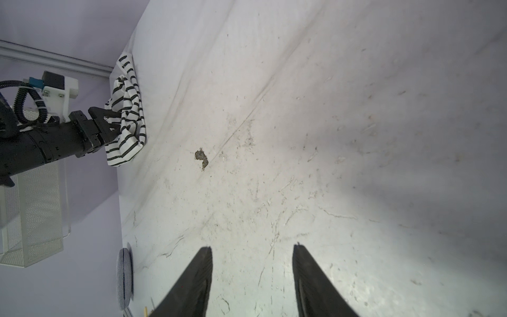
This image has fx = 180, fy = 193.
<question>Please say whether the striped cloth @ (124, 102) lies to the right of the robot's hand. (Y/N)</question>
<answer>N</answer>
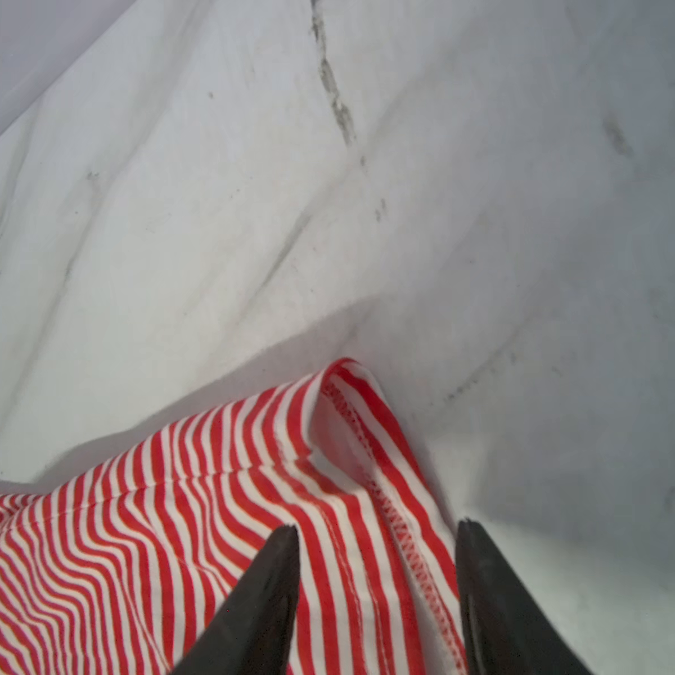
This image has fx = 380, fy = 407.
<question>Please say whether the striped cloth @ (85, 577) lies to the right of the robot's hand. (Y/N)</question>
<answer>N</answer>
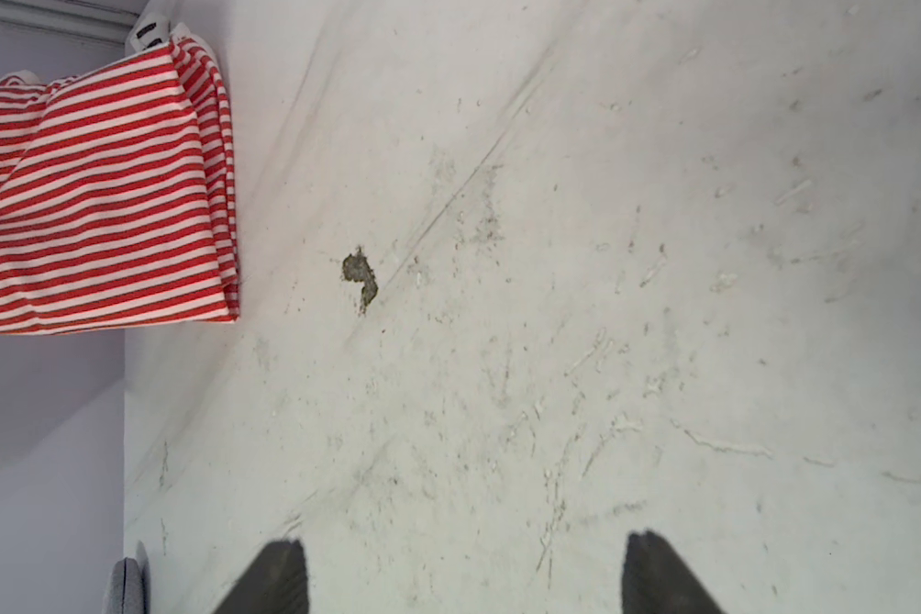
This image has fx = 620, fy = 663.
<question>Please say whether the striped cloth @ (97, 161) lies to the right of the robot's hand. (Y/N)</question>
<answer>N</answer>
